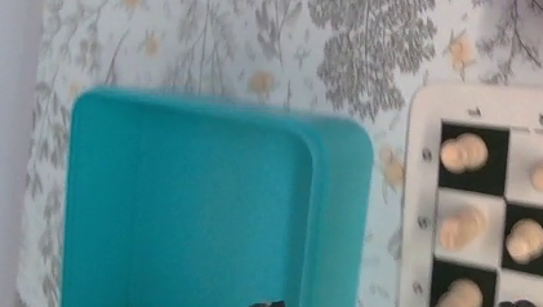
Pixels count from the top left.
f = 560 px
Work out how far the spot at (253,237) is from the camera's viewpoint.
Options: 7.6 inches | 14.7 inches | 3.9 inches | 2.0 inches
14.7 inches
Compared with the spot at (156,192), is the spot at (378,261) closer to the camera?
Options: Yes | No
Yes
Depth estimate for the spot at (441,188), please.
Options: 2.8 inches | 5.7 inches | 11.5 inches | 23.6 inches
11.5 inches
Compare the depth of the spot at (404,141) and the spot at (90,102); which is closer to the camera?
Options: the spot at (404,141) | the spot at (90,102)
the spot at (404,141)
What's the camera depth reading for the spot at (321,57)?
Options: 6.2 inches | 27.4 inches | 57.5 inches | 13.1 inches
13.1 inches
